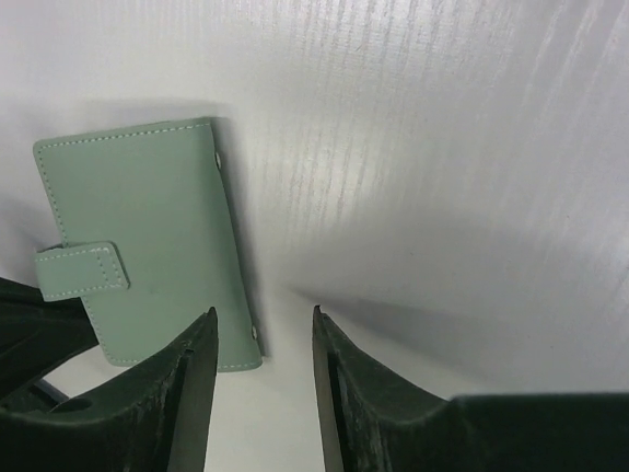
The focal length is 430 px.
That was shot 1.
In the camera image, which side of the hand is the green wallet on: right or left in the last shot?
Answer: left
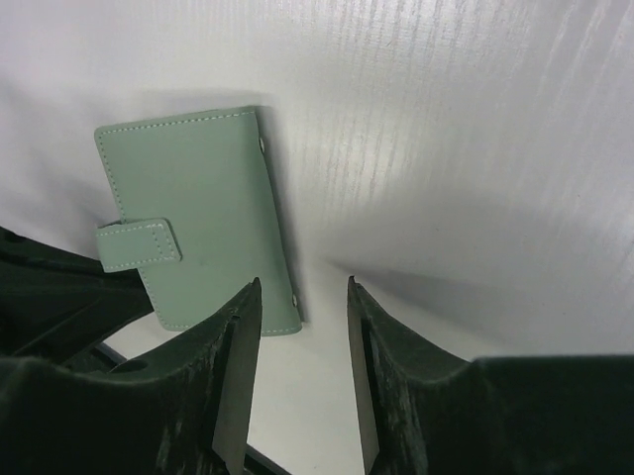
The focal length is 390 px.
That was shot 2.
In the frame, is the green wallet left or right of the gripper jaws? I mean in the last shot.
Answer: left
